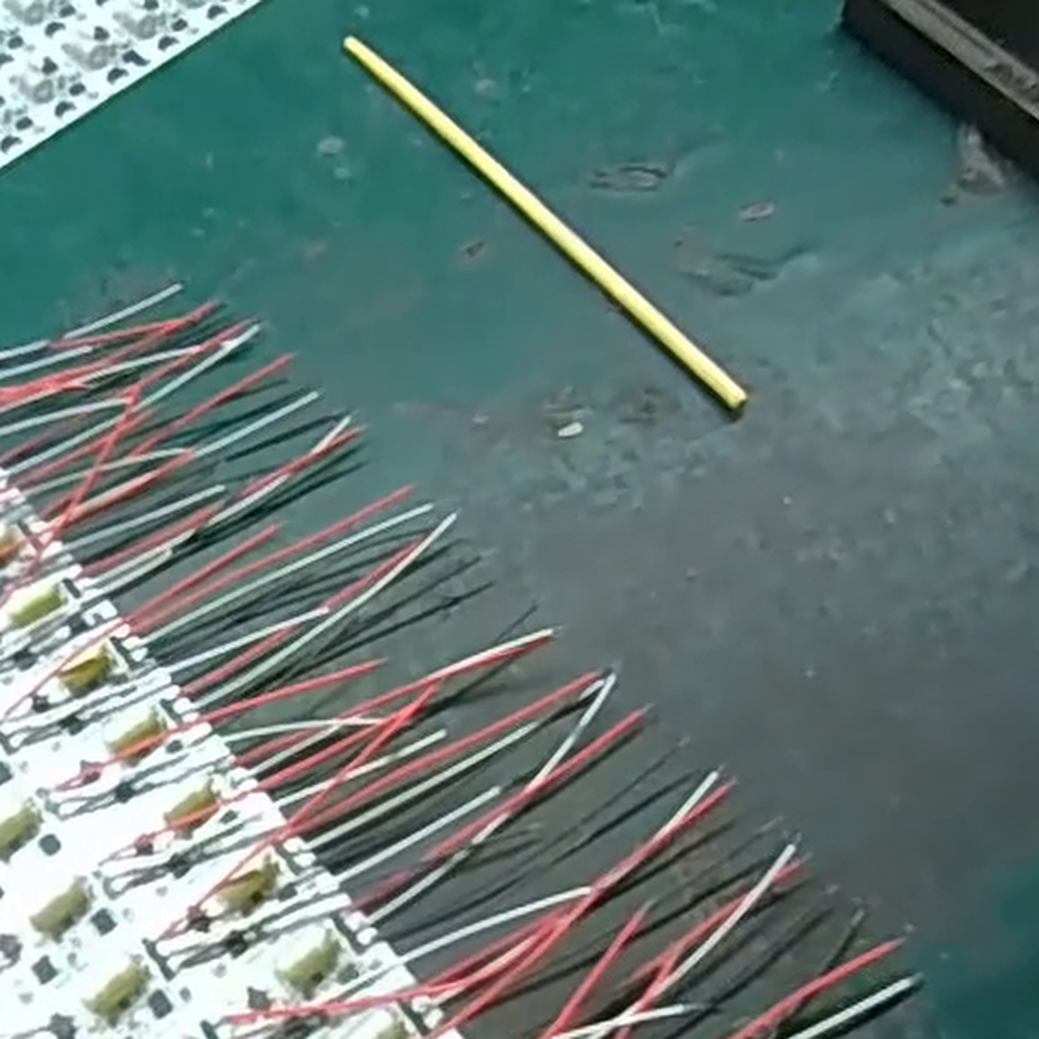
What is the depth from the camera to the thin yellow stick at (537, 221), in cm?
40.3
